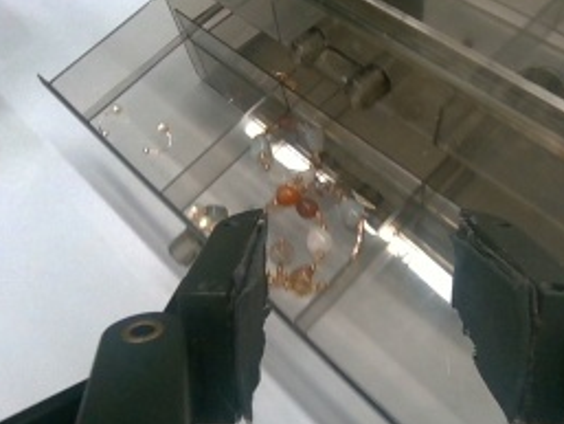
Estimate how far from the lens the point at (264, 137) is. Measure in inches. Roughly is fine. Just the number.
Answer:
10
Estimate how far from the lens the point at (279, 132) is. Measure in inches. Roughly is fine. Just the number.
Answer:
9
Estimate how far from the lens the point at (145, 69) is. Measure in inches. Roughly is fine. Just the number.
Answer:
11
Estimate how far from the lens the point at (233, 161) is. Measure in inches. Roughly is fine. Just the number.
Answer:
10
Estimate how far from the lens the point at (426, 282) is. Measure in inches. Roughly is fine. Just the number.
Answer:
8
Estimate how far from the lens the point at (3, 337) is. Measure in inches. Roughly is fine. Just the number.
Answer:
9
